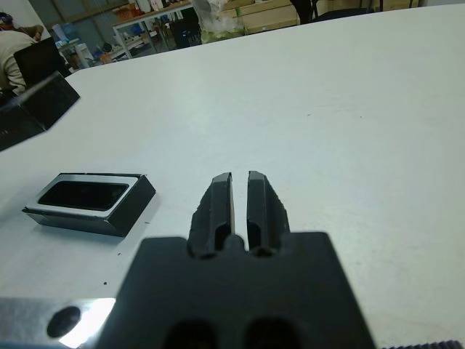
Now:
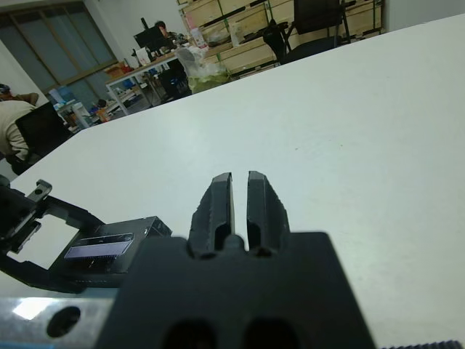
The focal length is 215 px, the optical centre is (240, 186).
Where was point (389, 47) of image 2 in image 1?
[429, 22]
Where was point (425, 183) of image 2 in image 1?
[449, 171]
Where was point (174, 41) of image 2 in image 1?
out of view
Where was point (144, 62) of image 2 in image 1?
[157, 7]
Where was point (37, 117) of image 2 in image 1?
[37, 53]
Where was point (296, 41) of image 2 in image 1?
[324, 6]
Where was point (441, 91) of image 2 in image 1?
out of view
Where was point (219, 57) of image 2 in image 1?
[238, 11]
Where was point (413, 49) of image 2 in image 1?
[454, 28]
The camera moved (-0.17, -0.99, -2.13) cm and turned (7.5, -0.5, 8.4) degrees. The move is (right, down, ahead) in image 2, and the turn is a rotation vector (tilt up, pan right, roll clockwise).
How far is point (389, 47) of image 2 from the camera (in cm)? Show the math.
Match in image 1: (429, 22)
Lens distortion: too large to triangulate
Depth by eye ≈ 39.8 cm
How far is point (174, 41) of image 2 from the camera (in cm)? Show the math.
Match in image 1: out of view, so can't triangulate
Depth by eye ≈ 338.2 cm
